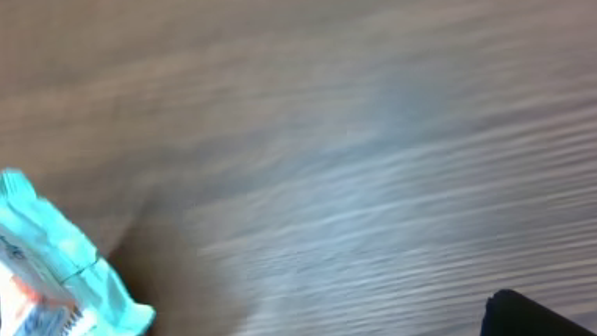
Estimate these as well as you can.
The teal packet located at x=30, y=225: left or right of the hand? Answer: Left, as far as I can tell.
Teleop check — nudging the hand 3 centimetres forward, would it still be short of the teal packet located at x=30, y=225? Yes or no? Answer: yes
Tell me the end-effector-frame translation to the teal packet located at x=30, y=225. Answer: Move 7.5 centimetres left, 3.4 centimetres down and 7.5 centimetres forward.
